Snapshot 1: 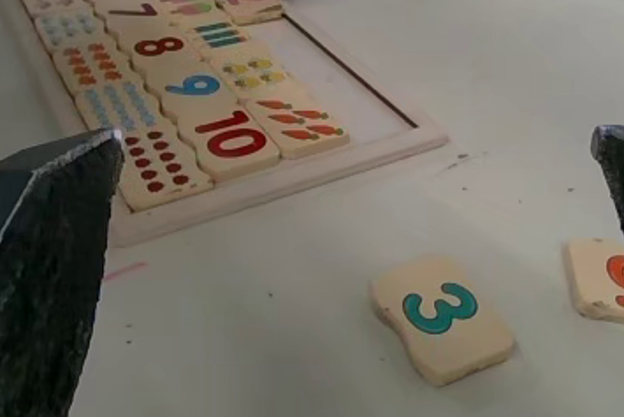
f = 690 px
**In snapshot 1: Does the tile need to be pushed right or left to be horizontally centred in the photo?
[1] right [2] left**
[2] left

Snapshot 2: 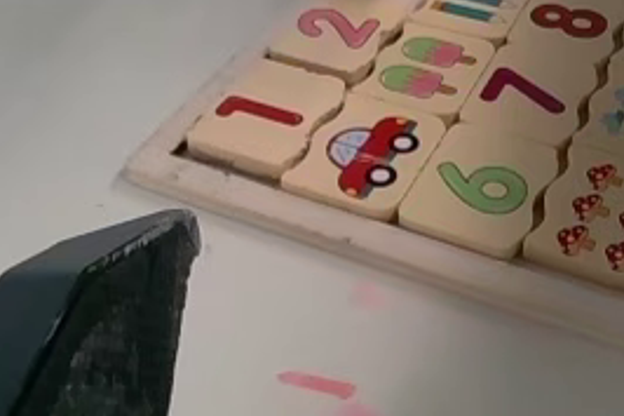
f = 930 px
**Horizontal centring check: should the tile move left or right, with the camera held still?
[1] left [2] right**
[1] left

